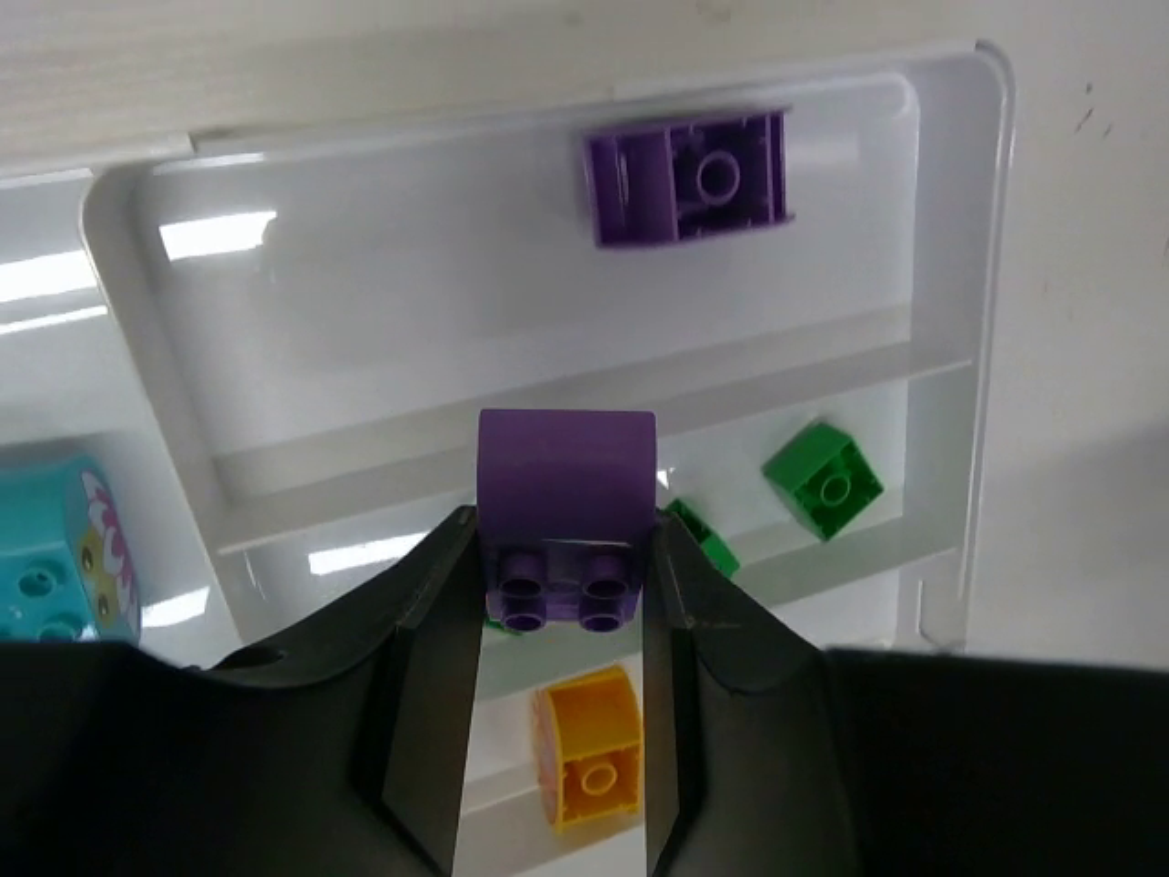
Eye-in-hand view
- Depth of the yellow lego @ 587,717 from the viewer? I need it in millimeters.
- 257 mm
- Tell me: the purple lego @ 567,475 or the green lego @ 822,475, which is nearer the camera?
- the purple lego
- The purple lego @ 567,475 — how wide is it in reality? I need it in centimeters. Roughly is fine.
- 3 cm
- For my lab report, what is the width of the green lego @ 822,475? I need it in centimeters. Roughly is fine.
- 3 cm
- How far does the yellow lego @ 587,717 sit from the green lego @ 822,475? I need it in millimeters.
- 125 mm
